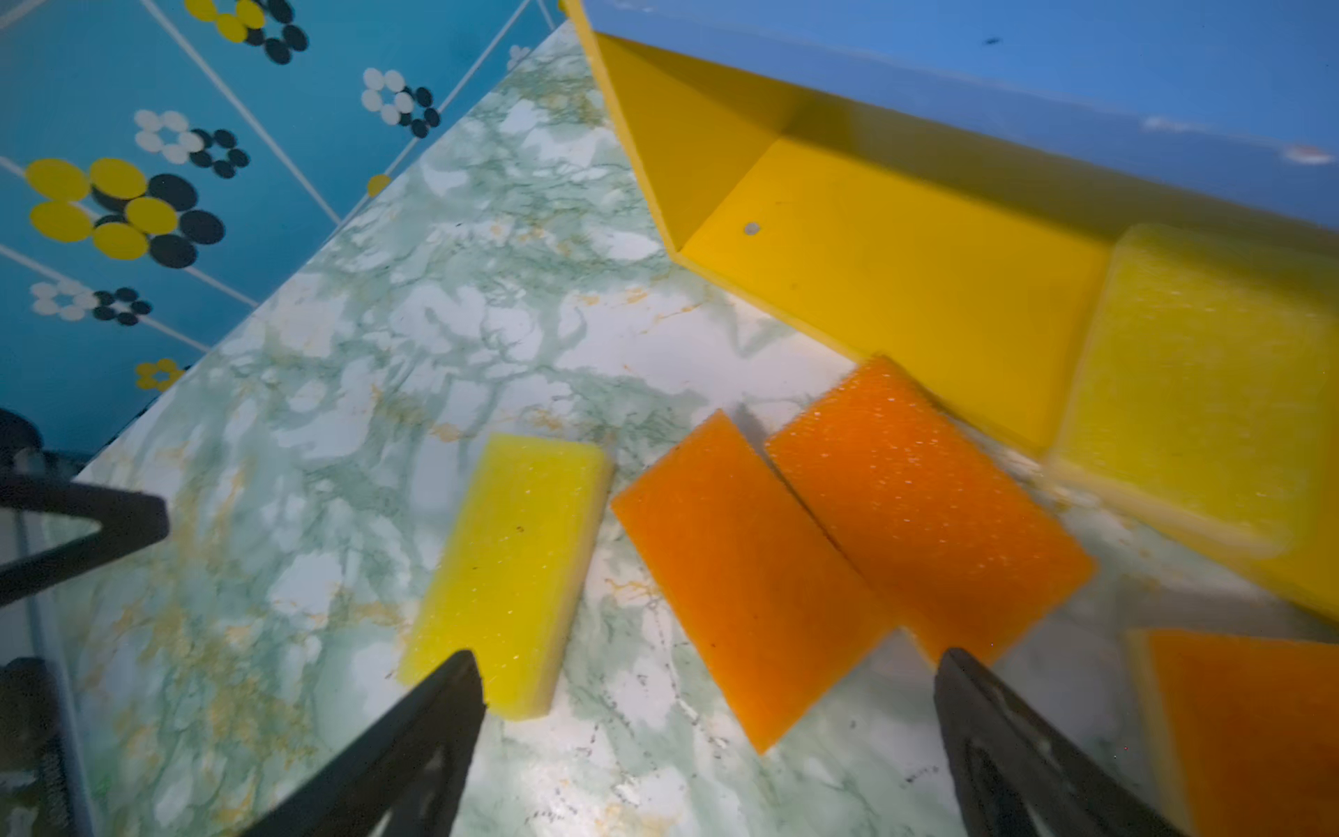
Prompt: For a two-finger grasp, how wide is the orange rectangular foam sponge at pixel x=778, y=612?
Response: 7 cm

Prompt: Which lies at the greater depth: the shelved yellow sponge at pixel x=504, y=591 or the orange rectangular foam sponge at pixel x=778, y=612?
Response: The shelved yellow sponge

